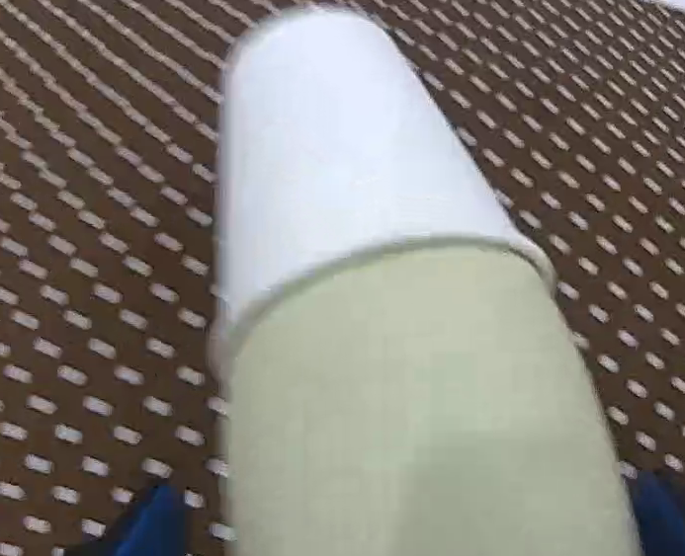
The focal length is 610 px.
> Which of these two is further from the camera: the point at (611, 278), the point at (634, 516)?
point at (611, 278)
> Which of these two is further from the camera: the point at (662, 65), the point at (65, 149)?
point at (662, 65)
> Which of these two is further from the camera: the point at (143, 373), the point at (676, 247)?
point at (676, 247)
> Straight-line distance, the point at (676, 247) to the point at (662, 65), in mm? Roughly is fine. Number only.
101
